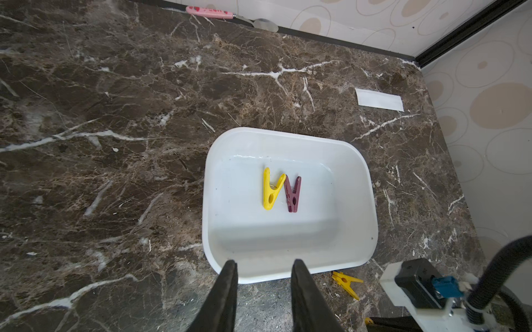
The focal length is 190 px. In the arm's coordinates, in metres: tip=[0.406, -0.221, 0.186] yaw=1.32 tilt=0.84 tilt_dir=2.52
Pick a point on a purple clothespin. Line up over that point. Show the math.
Purple clothespin: at (292, 195)
Going straight down, the gripper lands at: (217, 244)
Gap right in the image ≈ 0.109 m
Gap up in the image ≈ 0.064 m
Image right, in the arm's axes = (cos(yaw), sin(yaw)) = (cos(1.32), sin(1.32)) = (0.248, 0.969)
Image up, in the arm's axes = (-sin(yaw), cos(yaw)) = (-0.969, 0.248)
Move = gap right × image right + gap up × image up = 0.109 × (0.248, 0.969) + 0.064 × (-0.969, 0.248) = (-0.035, 0.121) m
New position = tip + move = (0.406, -0.221) + (-0.035, 0.121) = (0.371, -0.100) m
Length of the move = √((-0.035)² + 0.121²) = 0.126 m
Lined up before the move (within 0.02 m)? 0.126 ≥ 0.02, so no
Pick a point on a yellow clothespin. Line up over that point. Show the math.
Yellow clothespin: at (344, 280)
Going straight down, the gripper lands at: (217, 244)
Gap right in the image ≈ 0.205 m
Gap up in the image ≈ -0.057 m
Image right, in the arm's axes = (cos(yaw), sin(yaw)) = (cos(1.32), sin(1.32)) = (0.248, 0.969)
Image up, in the arm's axes = (-sin(yaw), cos(yaw)) = (-0.969, 0.248)
Move = gap right × image right + gap up × image up = 0.205 × (0.248, 0.969) + (-0.057) × (-0.969, 0.248) = (0.106, 0.185) m
New position = tip + move = (0.406, -0.221) + (0.106, 0.185) = (0.512, -0.036) m
Length of the move = √(0.106² + 0.185²) = 0.213 m
Lined up before the move (within 0.02 m)? 0.213 ≥ 0.02, so no
